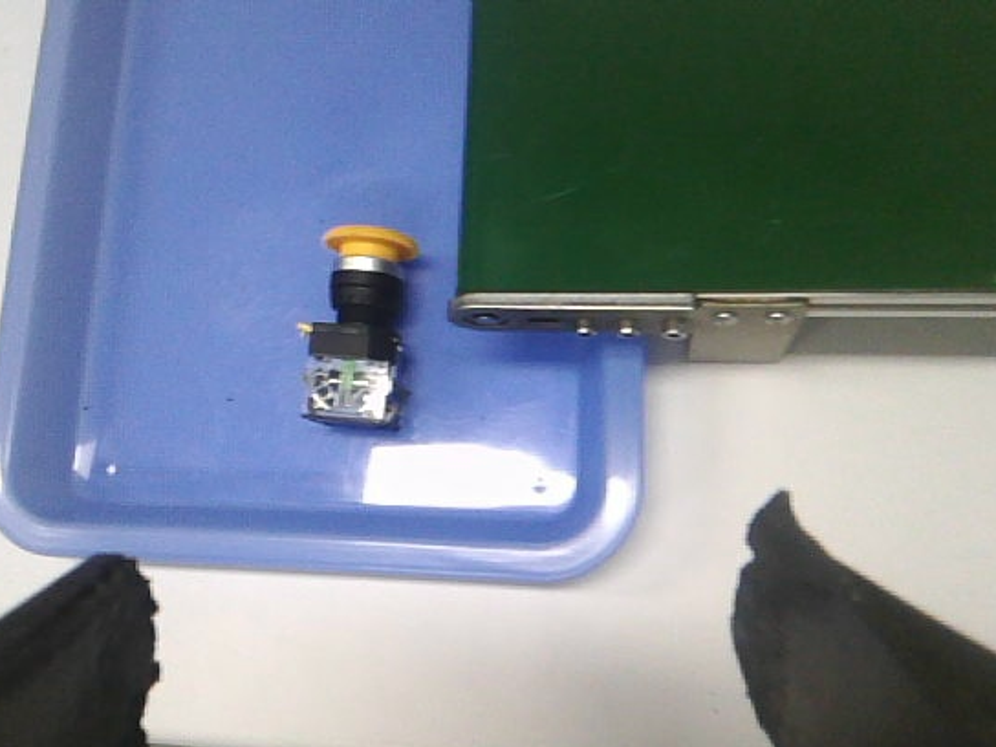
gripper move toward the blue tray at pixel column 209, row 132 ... 0.102 metres left / 0.042 metres up / 0.334 metres forward
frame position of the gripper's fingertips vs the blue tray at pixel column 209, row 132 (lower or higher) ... lower
